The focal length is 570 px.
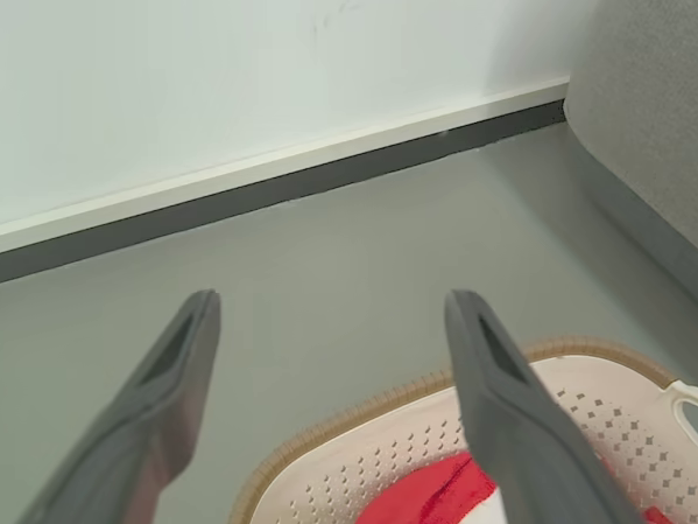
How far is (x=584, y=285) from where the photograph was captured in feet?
1.932

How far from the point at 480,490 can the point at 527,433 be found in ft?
1.172

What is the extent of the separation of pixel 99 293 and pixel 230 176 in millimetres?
181

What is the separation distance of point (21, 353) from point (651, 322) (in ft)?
2.003

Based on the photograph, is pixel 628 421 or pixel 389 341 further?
pixel 389 341

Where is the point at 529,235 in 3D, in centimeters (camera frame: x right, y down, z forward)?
(20.1, -3.0, 63.4)

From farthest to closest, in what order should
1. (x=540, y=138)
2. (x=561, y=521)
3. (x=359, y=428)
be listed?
(x=540, y=138)
(x=359, y=428)
(x=561, y=521)

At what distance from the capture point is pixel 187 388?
8.9 centimetres

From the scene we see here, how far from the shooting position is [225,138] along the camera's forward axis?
0.572 metres

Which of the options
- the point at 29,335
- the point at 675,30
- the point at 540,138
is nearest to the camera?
the point at 675,30

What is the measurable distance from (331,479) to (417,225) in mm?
348

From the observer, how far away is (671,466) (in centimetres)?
36.5

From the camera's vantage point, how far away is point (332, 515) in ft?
1.230

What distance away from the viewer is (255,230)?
2.069 feet

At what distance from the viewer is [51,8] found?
0.433 m

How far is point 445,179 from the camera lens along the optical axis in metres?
0.691

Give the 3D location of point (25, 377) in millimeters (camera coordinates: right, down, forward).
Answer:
(-299, 106, 500)

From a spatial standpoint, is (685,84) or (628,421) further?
(685,84)

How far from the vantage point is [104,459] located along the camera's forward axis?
0.072 meters

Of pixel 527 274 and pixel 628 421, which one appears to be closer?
pixel 628 421

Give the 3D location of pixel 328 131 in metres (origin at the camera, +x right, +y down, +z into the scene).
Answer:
(-0.023, -0.142, 0.620)

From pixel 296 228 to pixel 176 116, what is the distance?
0.578 feet
